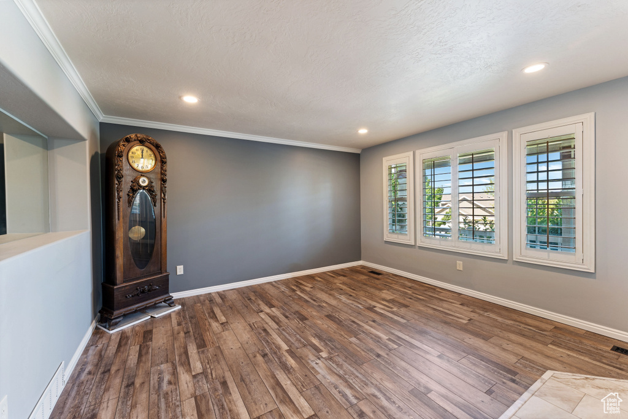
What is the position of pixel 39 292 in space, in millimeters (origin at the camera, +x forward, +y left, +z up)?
(1539, 1660, -501)

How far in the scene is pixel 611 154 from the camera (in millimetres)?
2377

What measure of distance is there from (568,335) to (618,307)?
501 millimetres

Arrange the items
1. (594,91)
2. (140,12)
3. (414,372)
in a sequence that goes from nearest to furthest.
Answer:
1. (140,12)
2. (414,372)
3. (594,91)

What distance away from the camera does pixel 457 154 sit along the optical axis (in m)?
3.57

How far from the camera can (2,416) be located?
110cm

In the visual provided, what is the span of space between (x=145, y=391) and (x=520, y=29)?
349 centimetres

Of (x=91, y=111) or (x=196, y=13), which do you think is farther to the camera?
(x=91, y=111)

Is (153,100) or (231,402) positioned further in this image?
(153,100)

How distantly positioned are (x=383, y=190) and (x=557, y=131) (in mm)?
2470

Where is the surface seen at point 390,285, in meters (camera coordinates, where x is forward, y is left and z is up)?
(3.99, -1.20, -1.19)

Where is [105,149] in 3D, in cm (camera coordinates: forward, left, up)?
(313, 257, 74)

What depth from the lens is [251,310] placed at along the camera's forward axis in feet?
10.3

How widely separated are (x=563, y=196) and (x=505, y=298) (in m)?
1.34

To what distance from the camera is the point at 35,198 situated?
2.07 metres

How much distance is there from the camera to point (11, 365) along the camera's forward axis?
3.99ft

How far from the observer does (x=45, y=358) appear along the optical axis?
1565mm

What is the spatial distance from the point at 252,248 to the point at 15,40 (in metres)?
3.28

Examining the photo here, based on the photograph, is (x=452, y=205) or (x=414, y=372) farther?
(x=452, y=205)

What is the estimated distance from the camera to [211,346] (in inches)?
91.7

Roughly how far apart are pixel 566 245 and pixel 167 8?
3.94 m

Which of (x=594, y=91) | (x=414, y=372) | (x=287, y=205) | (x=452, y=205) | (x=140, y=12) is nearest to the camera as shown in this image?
(x=140, y=12)

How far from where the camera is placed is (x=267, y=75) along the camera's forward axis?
7.25 feet
